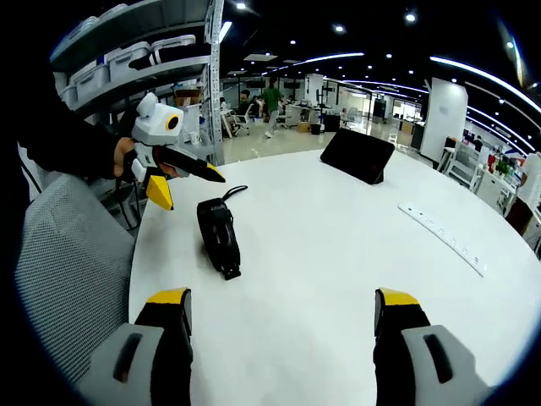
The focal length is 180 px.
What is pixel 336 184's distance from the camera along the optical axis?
0.46 meters

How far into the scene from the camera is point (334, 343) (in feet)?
0.50

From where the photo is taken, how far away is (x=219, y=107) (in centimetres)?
88.3

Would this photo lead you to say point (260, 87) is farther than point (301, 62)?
Yes

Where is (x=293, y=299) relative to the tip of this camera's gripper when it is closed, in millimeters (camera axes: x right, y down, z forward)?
(17, 56, 80)

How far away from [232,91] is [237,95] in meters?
0.20

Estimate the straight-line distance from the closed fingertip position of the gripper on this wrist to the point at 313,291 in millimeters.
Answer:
111

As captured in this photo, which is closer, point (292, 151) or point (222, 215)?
point (222, 215)

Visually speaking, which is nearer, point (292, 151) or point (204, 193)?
point (204, 193)

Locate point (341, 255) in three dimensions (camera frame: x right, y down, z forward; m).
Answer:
(0.103, 0.077, 0.264)

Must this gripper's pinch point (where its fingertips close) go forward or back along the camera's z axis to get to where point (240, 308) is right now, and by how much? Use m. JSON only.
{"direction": "forward", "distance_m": 0.070}

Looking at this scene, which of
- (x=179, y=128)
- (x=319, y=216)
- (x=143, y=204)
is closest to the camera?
(x=179, y=128)

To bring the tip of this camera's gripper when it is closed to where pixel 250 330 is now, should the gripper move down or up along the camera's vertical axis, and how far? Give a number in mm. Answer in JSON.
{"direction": "down", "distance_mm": 81}

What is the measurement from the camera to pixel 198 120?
3.538ft

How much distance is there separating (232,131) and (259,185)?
4454 mm

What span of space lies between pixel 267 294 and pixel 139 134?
0.30 m

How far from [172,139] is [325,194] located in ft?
1.15

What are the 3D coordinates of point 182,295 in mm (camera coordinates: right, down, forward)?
(-59, 55, 90)

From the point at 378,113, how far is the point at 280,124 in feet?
11.73

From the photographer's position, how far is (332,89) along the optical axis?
5.12m

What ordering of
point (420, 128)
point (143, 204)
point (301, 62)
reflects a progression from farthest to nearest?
point (301, 62), point (420, 128), point (143, 204)

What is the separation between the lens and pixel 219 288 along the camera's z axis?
217 mm

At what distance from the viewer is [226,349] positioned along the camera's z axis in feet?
0.48

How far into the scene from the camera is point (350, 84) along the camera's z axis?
5018 mm

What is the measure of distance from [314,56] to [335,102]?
6.001 feet

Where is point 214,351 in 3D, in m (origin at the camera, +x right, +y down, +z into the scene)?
(-0.070, 0.162, 0.143)

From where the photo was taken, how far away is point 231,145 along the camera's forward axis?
3614 mm
